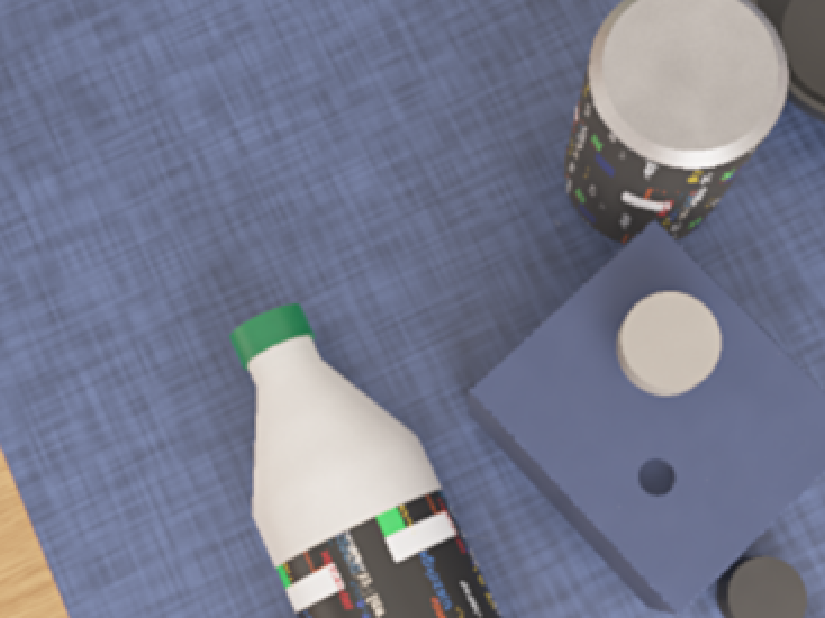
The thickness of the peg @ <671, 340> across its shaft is 33 mm.
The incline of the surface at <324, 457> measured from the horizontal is 25 deg.
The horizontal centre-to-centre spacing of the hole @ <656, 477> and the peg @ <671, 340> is 45 mm.
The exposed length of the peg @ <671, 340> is 15 mm.
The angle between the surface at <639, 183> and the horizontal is 90 deg.
